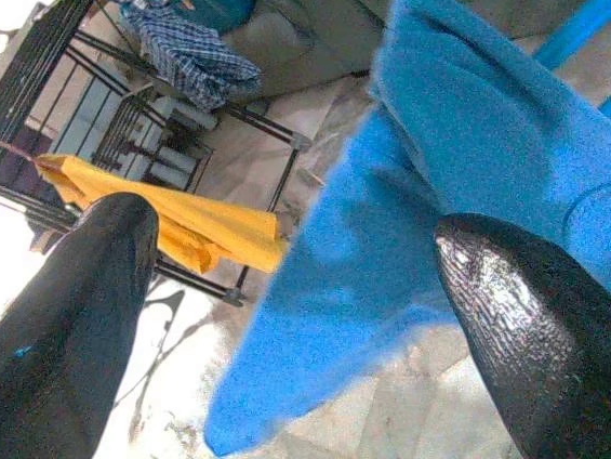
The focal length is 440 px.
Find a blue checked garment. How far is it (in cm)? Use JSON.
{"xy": [189, 55], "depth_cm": 85.3}
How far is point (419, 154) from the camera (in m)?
0.130
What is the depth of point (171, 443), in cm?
132.8
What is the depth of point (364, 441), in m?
0.883
